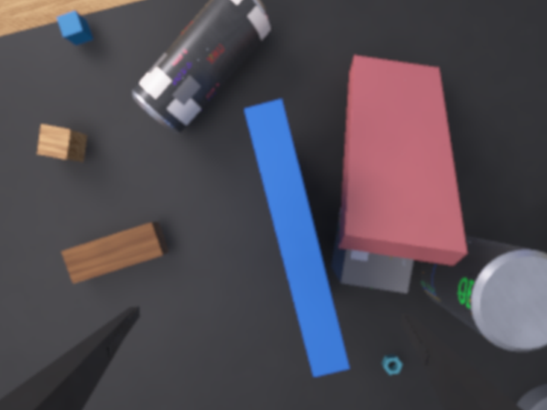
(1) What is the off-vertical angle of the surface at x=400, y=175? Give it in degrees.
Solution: about 54°
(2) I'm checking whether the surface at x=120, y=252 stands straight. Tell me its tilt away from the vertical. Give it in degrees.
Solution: about 90°
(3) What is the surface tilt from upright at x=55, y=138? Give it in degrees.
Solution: about 90°
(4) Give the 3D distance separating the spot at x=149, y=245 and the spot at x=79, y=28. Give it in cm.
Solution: about 21.2 centimetres
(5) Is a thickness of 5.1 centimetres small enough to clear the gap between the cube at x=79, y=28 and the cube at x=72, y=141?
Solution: yep
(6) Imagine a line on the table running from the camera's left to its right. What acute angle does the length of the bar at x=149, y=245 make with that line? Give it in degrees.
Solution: about 18°
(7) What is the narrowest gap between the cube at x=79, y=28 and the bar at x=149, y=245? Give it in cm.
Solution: about 18.9 centimetres
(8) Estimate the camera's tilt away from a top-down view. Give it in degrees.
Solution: about 3°
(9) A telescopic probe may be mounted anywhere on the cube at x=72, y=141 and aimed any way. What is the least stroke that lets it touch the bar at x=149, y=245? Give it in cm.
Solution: about 8.0 centimetres
